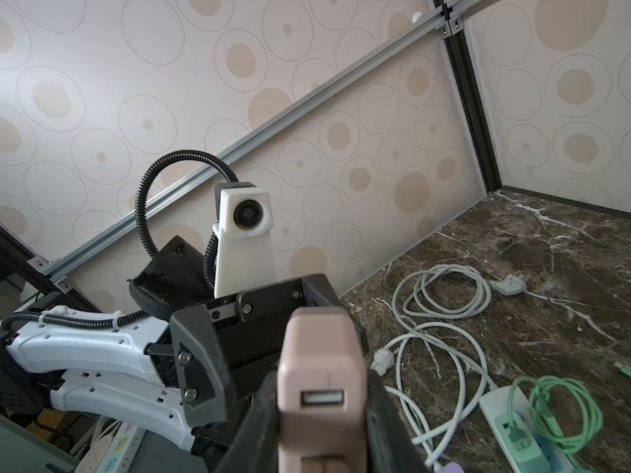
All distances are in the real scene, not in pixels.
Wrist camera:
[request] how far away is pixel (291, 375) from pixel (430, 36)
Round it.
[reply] ~75 cm
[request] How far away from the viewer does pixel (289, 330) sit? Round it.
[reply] ~9 cm
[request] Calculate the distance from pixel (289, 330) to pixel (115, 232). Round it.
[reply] ~64 cm
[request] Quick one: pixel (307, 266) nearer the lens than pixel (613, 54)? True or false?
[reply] False
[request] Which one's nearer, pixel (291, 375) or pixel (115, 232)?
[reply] Pixel (291, 375)
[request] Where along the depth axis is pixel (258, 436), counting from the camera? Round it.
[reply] ~7 cm
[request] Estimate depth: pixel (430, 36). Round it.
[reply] ~60 cm
